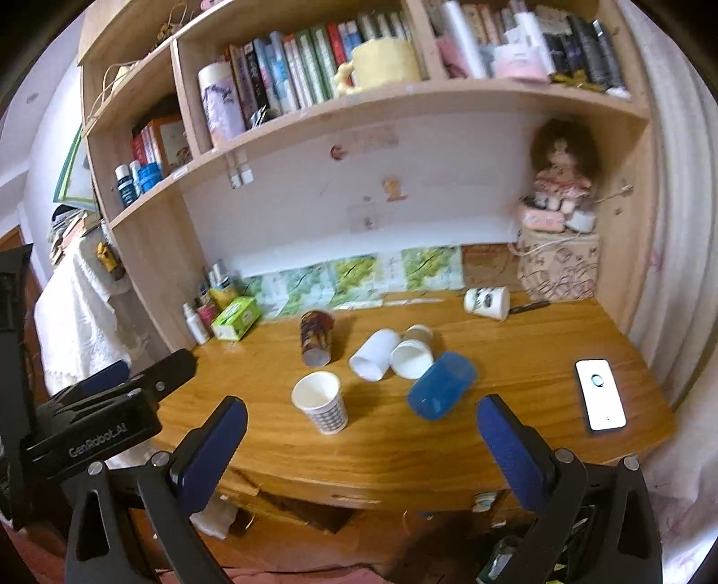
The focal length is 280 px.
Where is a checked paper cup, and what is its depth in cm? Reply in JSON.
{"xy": [321, 406], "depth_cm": 36.1}
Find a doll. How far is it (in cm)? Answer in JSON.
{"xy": [559, 175], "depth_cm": 42.4}
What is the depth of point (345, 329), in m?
0.648
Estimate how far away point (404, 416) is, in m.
0.412
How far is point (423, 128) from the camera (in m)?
0.516
